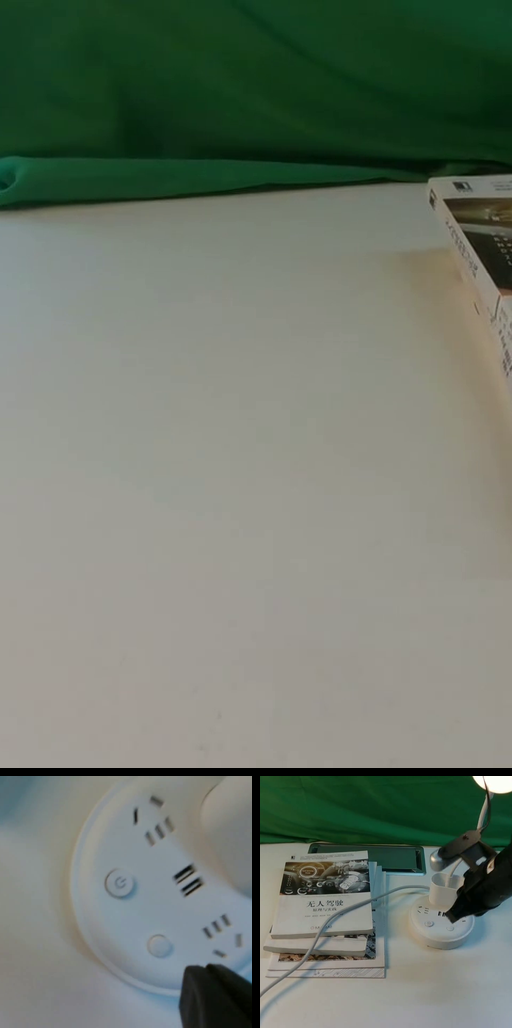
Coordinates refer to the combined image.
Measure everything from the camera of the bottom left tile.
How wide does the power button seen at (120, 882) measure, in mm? 16 millimetres
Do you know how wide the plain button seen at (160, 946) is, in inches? 0.6 inches
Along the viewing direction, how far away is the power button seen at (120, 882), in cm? 17.1 centimetres
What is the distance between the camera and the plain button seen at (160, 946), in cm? 17.8 centimetres
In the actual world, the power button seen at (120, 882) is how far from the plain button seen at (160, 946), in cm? 4.2 centimetres
